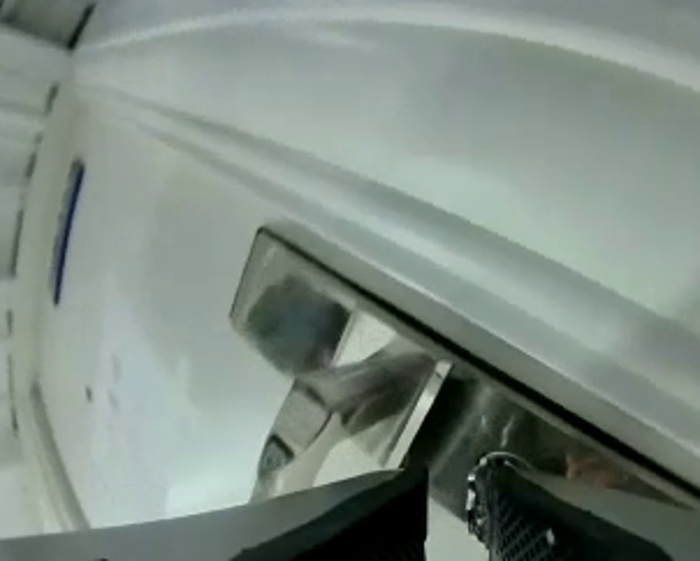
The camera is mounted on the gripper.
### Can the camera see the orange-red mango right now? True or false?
false

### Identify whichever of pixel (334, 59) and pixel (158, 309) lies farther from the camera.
pixel (158, 309)

